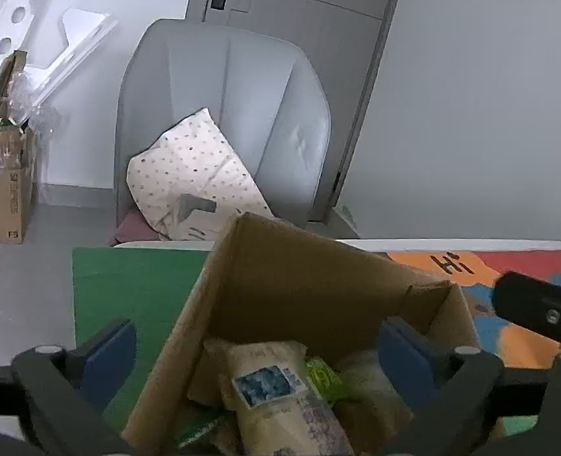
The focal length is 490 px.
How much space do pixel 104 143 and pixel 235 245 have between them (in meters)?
1.644

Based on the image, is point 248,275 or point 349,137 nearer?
point 248,275

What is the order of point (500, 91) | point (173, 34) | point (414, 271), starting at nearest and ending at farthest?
point (414, 271) < point (173, 34) < point (500, 91)

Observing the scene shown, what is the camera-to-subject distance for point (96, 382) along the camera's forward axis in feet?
0.347

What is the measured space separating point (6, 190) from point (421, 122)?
1.511m

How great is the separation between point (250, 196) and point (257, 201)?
0.065 ft

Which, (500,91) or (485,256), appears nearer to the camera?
(485,256)

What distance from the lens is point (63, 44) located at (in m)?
1.505

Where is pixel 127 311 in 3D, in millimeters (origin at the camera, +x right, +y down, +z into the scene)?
(-112, 62, 343)

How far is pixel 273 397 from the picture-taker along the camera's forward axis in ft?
0.765

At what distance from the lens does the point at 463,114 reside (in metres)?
1.570

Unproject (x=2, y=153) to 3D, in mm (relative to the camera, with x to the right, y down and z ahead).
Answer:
(-882, -232, 1348)

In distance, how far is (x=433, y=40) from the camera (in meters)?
1.700

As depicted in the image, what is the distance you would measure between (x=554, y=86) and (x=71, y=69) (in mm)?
1531

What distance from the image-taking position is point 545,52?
122.8 cm

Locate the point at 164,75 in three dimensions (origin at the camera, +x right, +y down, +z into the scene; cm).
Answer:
(-23.5, -31.1, 93.4)

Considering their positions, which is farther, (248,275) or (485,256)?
(485,256)

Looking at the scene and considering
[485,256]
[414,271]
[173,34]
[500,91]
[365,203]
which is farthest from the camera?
[365,203]

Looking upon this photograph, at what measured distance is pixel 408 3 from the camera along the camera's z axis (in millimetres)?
1836

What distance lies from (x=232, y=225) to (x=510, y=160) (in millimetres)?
1337

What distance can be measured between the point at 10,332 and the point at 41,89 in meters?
0.799

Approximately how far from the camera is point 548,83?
1230 millimetres

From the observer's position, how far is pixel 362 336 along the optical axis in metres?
0.322
